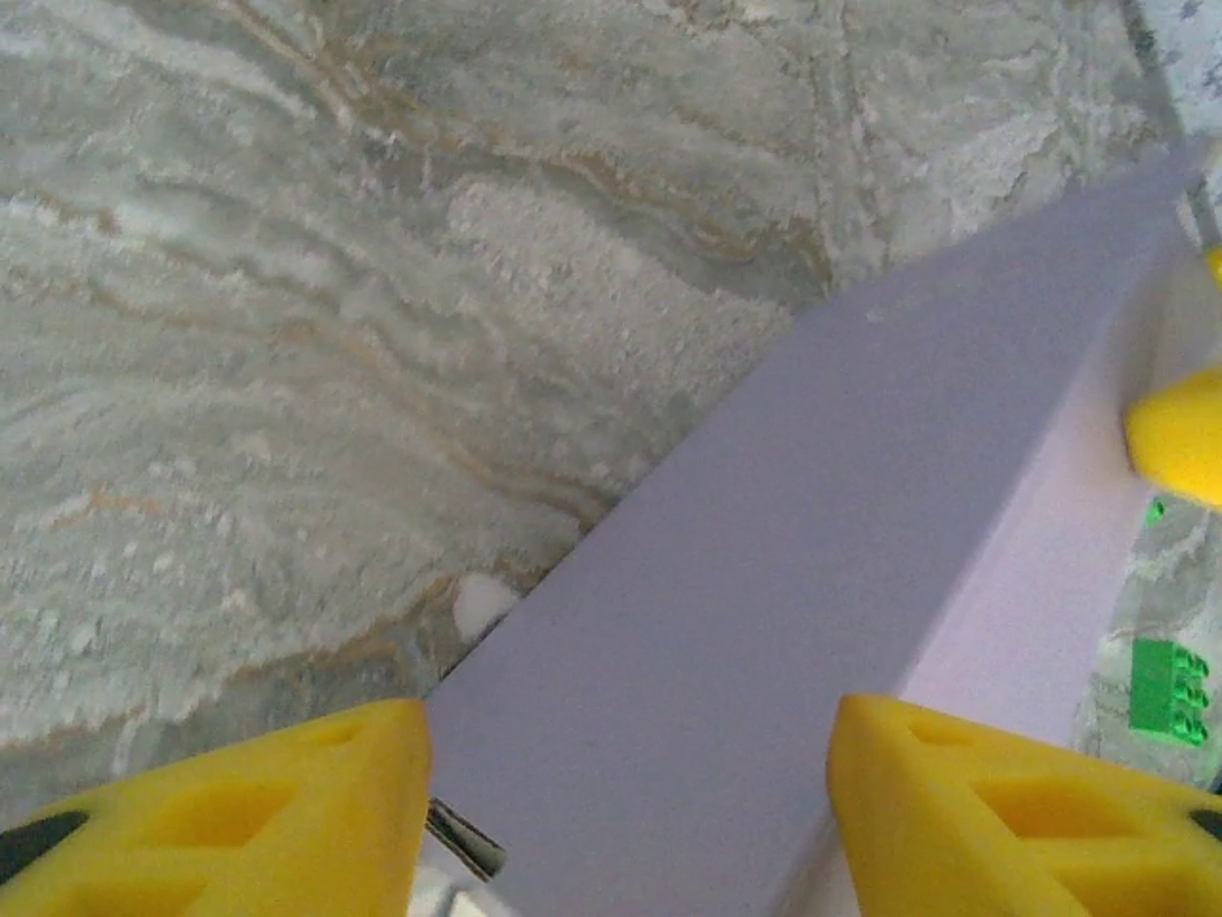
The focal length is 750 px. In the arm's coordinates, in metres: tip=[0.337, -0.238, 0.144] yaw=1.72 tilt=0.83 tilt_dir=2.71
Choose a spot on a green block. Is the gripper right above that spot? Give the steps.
Green block: pixel (1169, 698)
Where the gripper would land: (385, 680)
Error right in the picture ≈ 0.390 m
Error up in the picture ≈ -0.020 m
Picture right, in the arm's axes = (cos(yaw), sin(yaw)) = (cos(1.72), sin(1.72)) = (-0.149, 0.989)
Picture up, in the arm's axes = (-sin(yaw), cos(yaw)) = (-0.989, -0.149)
Move = error right · picture right + error up · picture up = 0.390 · (-0.149, 0.989) + (-0.020) · (-0.989, -0.149) = (-0.038, 0.389) m
Goal = tip + move = (0.337, -0.238) + (-0.038, 0.389) = (0.299, 0.151) m
Distance to move = √((-0.038)² + 0.389²) = 0.391 m
Lined up (within 0.02 m)? 0.391 ≥ 0.02, so no
